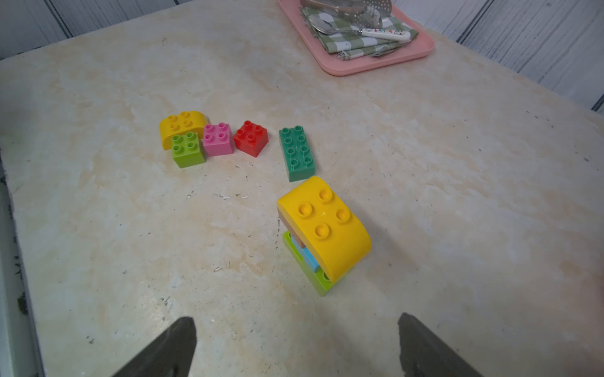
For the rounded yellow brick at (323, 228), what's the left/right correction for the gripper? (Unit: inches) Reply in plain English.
Compared with the fingertips, the rounded yellow brick at (323, 228) sits off to the side by 0.5 inches to the right.
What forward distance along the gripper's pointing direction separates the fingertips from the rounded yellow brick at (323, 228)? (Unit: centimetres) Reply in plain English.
Looking down the gripper's axis, the fingertips are behind the rounded yellow brick at (323, 228) by 4.2 centimetres.
